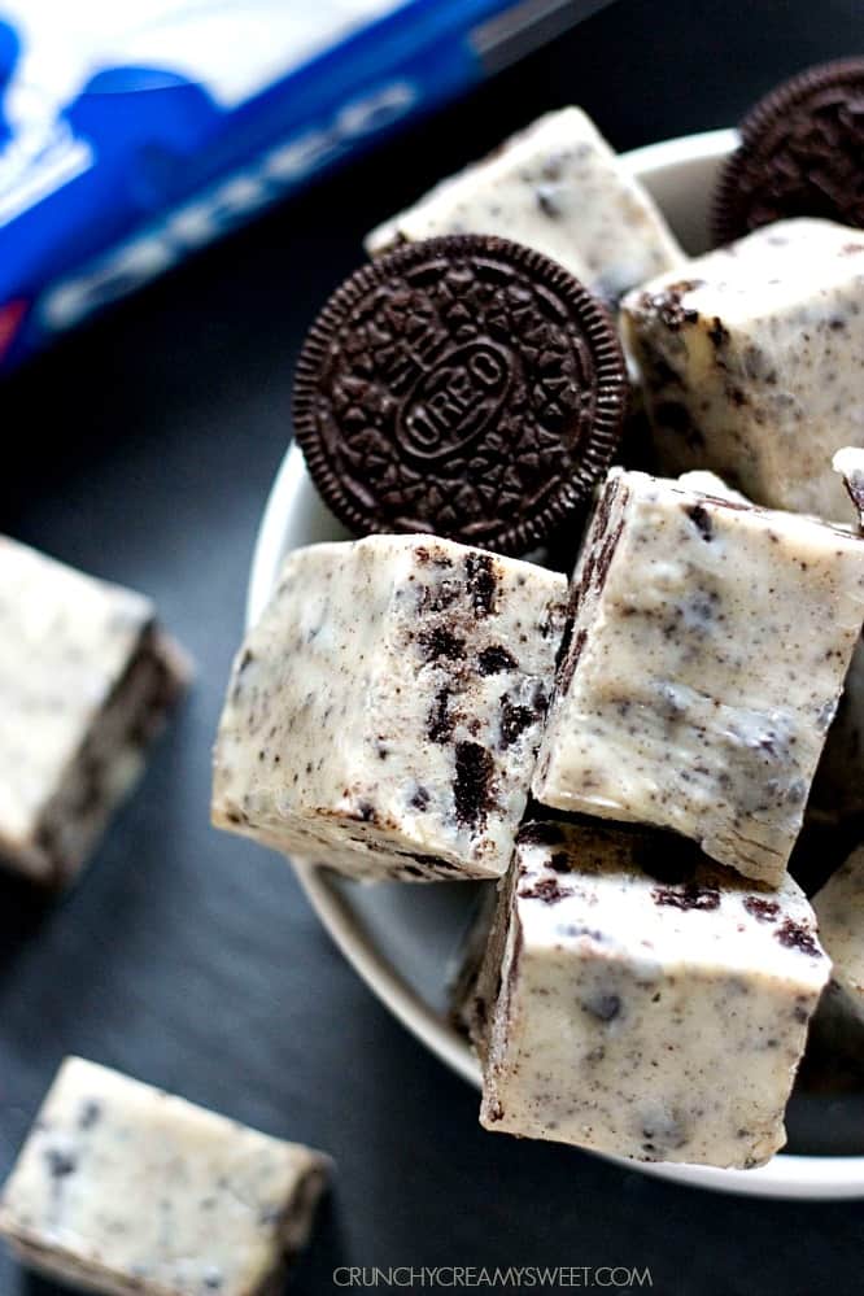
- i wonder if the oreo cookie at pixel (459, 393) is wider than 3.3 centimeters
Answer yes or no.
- yes
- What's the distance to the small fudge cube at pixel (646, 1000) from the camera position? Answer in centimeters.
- ~29.3 centimeters
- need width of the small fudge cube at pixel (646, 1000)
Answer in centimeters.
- ~4.5 centimeters
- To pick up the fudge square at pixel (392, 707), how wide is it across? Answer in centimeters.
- ~4.2 centimeters
